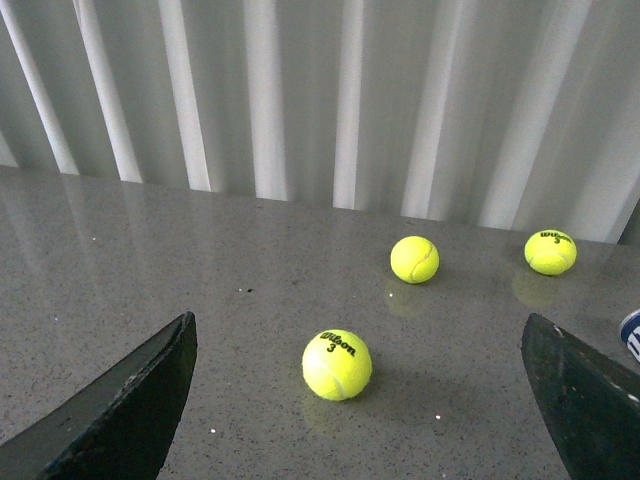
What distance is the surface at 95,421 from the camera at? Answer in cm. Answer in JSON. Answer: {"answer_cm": 6.3}
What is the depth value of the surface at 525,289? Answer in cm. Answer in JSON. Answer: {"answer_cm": 56.4}
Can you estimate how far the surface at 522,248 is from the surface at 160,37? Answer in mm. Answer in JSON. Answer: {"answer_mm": 696}
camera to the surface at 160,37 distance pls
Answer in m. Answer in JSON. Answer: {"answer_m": 0.651}
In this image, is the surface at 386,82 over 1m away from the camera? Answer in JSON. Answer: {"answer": false}
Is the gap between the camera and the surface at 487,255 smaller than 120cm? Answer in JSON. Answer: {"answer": true}
